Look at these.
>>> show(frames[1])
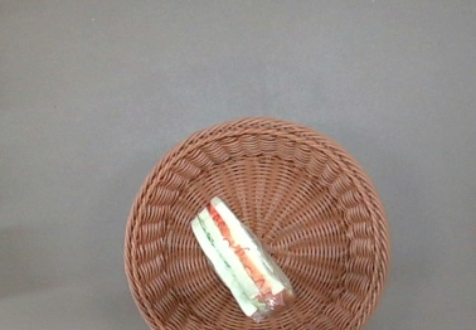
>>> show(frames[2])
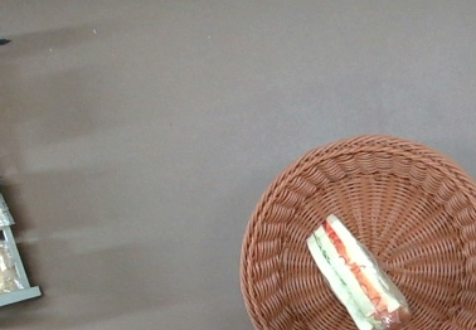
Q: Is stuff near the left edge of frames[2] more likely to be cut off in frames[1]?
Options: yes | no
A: yes
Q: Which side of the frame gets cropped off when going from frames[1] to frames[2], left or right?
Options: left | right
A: right
